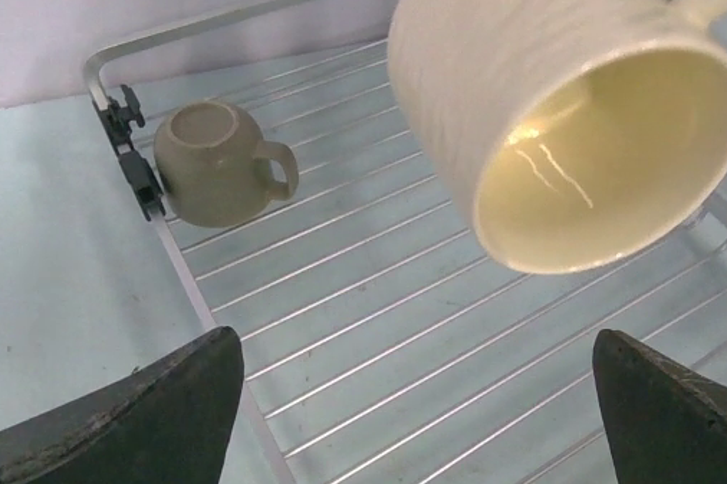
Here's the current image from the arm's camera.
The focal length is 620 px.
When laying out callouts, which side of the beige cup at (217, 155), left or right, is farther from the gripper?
left
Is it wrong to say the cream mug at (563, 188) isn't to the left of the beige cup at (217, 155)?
no
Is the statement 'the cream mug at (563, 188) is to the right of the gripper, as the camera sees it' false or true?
true
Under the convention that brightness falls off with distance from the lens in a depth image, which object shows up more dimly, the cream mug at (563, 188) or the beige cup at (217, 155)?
the beige cup
